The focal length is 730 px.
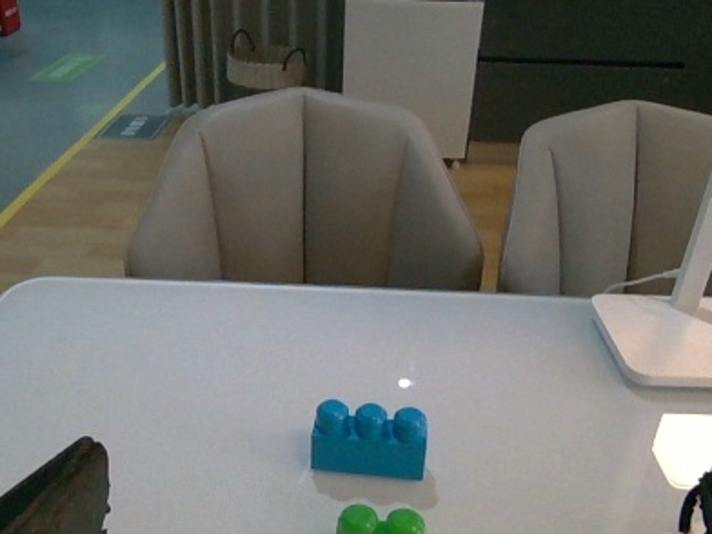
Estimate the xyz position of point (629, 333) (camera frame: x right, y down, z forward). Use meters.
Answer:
(0.299, 0.073, 0.800)

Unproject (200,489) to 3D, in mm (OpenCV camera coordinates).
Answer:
(-128, 183, 582)

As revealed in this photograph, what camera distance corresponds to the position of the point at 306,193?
3.440 feet

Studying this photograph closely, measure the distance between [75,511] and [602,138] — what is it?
3.396 ft

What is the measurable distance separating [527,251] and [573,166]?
0.146 meters

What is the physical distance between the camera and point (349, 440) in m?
0.582

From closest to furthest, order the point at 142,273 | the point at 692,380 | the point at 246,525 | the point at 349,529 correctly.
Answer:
the point at 349,529 → the point at 246,525 → the point at 692,380 → the point at 142,273

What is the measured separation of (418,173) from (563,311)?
0.275m

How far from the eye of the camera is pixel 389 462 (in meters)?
0.589

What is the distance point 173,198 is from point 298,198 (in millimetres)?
178

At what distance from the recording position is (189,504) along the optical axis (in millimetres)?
566

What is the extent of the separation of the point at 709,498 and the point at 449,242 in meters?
0.897

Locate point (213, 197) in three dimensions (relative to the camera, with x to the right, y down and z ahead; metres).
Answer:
(-0.200, -0.097, 1.018)

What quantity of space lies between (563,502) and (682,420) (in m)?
0.192

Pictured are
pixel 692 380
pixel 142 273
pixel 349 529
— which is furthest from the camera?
pixel 142 273

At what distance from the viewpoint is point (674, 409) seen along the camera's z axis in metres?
0.719

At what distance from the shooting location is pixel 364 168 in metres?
1.024

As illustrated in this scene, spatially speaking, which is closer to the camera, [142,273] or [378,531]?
[378,531]

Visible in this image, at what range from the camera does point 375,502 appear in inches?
22.70

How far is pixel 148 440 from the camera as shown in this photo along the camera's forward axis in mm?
635

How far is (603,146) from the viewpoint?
1.026m

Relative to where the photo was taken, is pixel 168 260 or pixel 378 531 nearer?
pixel 378 531

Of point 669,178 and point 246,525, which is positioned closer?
point 246,525
